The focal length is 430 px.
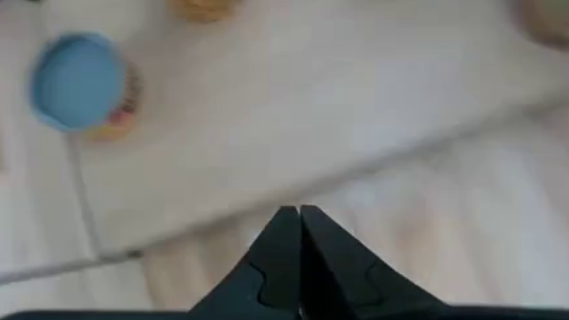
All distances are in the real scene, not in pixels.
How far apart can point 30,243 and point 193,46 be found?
20.1 centimetres

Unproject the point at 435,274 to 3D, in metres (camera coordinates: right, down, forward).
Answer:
(0.102, 0.077, 0.295)

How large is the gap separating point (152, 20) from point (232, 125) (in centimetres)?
9.7

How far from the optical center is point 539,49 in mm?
267

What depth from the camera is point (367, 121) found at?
0.884ft

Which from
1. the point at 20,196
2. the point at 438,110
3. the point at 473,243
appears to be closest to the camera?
the point at 438,110

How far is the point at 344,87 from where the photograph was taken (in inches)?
10.78

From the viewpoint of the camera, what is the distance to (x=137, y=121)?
0.924 feet

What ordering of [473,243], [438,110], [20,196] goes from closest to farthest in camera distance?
1. [438,110]
2. [473,243]
3. [20,196]

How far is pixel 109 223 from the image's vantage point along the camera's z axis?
0.895ft

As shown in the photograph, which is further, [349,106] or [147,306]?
[147,306]

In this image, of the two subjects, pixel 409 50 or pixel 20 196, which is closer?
pixel 409 50

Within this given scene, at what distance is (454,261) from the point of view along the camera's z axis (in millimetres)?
296

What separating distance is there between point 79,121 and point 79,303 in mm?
147

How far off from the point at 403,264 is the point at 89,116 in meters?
0.227

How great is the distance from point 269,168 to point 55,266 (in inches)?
7.45

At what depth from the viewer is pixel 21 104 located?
0.339 metres

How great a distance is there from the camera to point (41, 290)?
31.4 centimetres

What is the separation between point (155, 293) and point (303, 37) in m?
0.210

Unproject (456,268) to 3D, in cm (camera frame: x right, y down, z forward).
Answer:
(11.5, 7.3, 29.5)

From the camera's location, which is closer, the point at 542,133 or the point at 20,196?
the point at 542,133

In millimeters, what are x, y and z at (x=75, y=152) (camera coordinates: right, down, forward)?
(-143, -5, 282)

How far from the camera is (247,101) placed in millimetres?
277
